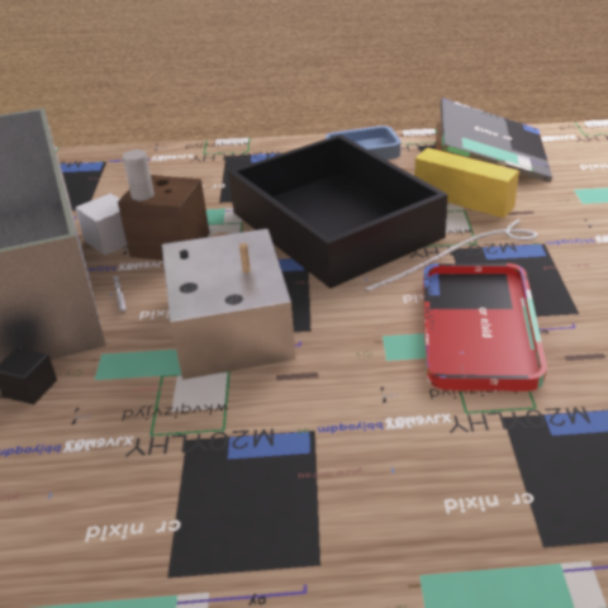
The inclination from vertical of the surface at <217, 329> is 0 degrees.
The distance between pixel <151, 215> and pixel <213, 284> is 167 mm.
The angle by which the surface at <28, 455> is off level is 0 degrees.
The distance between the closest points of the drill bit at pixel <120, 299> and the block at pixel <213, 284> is 46 mm.
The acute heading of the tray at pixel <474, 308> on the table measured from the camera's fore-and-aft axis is 8 degrees.
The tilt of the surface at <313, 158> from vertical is 0 degrees.
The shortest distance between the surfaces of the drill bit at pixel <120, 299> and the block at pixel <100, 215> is 53 mm.
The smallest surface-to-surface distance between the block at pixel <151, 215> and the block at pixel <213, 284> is 63 mm.
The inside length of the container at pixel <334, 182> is 186 mm.
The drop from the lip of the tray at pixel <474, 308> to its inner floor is 10 mm.
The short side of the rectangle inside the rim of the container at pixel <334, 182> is 145 mm.
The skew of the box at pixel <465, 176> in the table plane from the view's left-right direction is 36 degrees.
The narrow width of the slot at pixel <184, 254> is 8 mm.
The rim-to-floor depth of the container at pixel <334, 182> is 48 mm.
